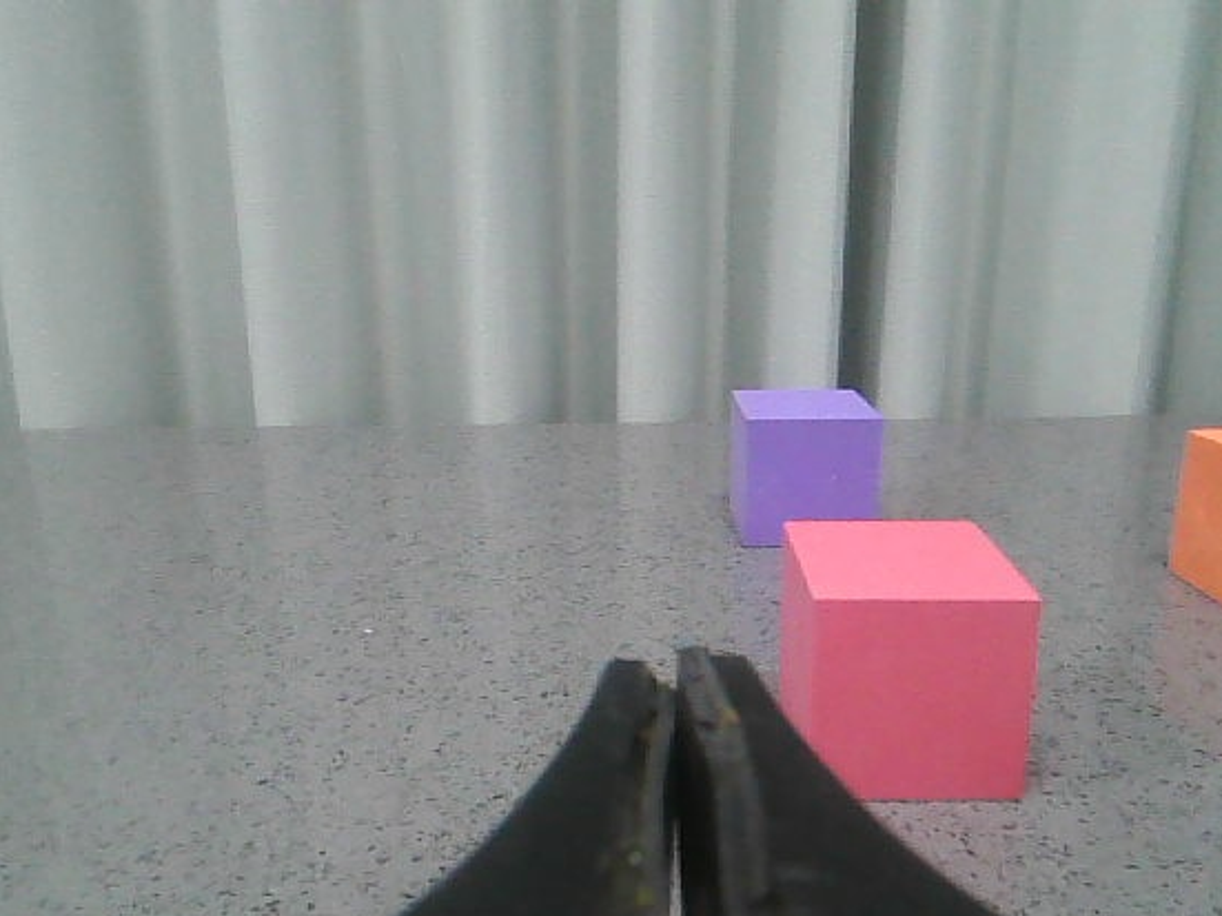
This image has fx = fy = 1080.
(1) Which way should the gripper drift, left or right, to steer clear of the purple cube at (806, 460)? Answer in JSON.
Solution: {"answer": "left"}
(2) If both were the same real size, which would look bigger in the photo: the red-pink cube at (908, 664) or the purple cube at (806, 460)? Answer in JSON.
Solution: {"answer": "the red-pink cube"}
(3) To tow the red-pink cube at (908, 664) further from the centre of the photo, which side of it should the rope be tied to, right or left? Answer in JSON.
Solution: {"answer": "right"}
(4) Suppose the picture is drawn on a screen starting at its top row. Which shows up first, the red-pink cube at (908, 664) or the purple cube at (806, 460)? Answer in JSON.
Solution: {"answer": "the purple cube"}
